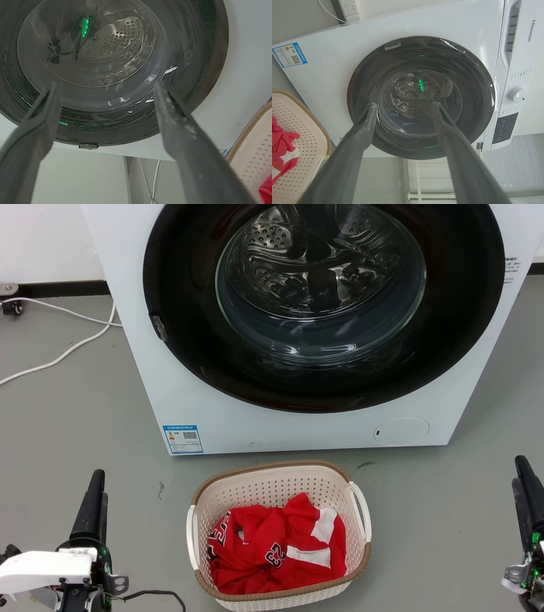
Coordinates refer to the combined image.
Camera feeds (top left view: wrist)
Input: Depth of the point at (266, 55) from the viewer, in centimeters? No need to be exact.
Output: 55 cm
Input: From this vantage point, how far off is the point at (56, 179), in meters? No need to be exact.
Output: 1.36 m
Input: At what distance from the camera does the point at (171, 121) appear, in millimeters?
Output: 92 mm
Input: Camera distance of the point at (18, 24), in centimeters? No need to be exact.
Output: 38 cm
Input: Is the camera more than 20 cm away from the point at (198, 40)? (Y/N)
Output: Y
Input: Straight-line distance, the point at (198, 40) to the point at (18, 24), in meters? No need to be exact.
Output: 0.33 m
